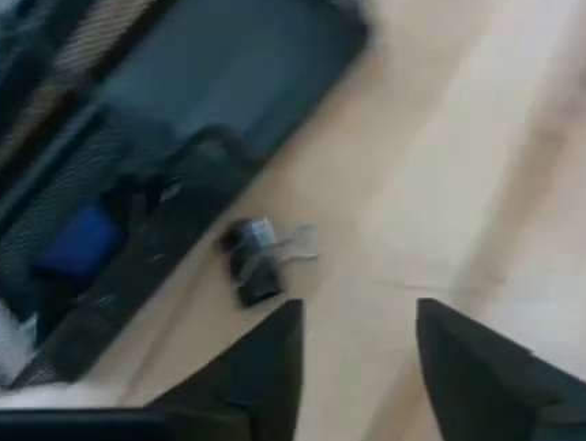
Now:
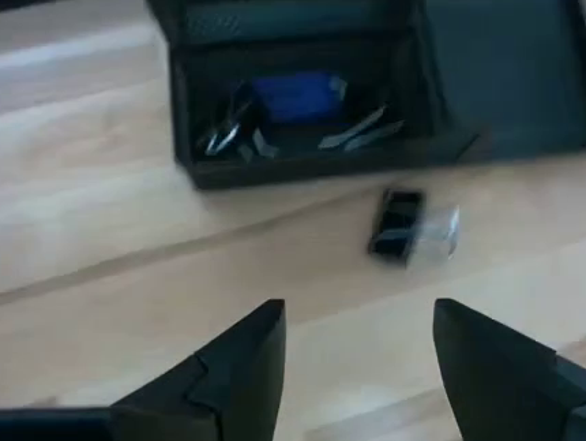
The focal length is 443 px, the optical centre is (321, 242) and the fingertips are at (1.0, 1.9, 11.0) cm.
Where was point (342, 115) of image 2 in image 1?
[121, 223]
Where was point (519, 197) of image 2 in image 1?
[335, 145]
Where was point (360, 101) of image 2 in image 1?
[116, 201]
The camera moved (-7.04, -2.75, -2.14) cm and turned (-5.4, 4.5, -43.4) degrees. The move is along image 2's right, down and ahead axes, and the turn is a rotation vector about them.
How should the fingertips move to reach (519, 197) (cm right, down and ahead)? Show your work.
Same point in image 1: (335, 145)
Lens distortion: small
Corrected for the turn = (335, 145) rotated by (5.4, -4.5, 43.4) degrees = (383, 129)
Shift in x = 383 − 519 = -136 px
Pixels from centre = 383 − 321 = 62 px
Depth = (focal length × move right − pixels from centre × move ahead) / shift = (443 × (-7.04) − 62 × (-2.14)) / (-136) = (-3118.72 − (-132.68)) / (-136) = -2986.04 / (-136) = 22.0 cm
Right of the camera = (x − centre x) × depth / focal length = (519 − 321) × 22.0 / 443 = 9.8 cm
Down from the camera = (y − centre y) × depth / focal length = (197 − 242) × 22.0 / 443 = -2.2 cm
Offset = (right, down, depth) − fingertips = (9.8, -2.2, 22.0) − (1.0, 1.9, 11.0) = (8.8, -4.1, 11.0) cm
Between the fingers? no
